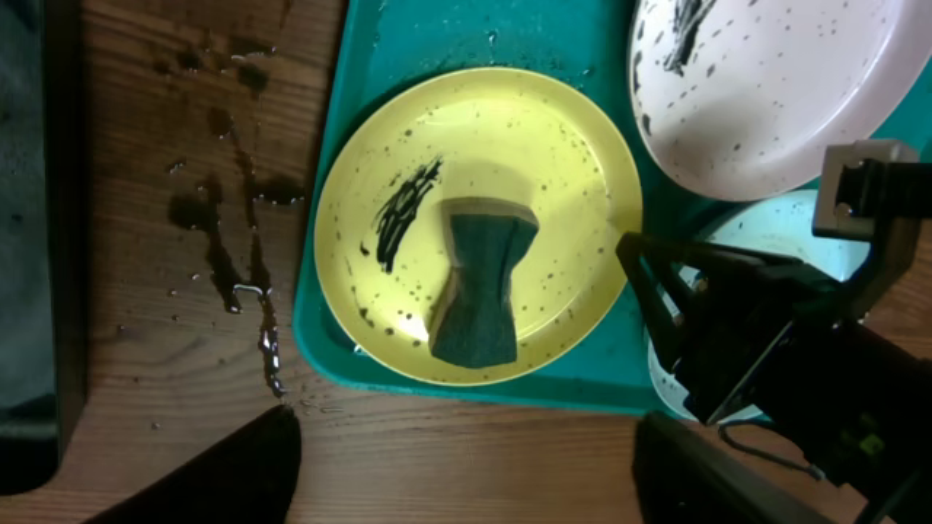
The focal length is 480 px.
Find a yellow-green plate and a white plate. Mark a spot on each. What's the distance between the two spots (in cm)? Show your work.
Yellow-green plate: pixel (529, 146), depth ≈ 26.3 cm
White plate: pixel (801, 70), depth ≈ 27.8 cm
Offset across the image ≈ 17.2 cm
Depth offset = 27.8 - 26.3 = 1.5 cm
Distance = √(offset across the image² + depth offset²) = √(17.2² + 1.5²) = 17.3 cm
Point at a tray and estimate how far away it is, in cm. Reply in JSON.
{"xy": [412, 38], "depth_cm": 23.2}
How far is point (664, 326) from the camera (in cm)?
24.1
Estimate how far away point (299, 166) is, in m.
0.246
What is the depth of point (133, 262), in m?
0.245
